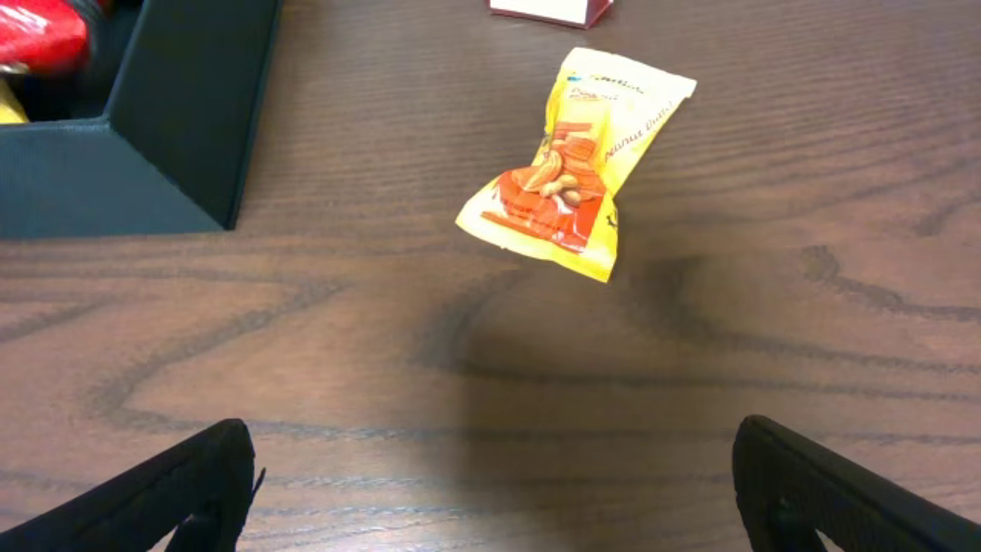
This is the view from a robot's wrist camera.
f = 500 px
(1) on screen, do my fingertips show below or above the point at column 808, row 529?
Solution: above
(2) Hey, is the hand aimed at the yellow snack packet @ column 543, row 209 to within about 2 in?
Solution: yes
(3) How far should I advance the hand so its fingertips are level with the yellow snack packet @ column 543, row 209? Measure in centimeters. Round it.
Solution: 12 cm
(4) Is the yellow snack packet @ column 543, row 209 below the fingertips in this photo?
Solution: no
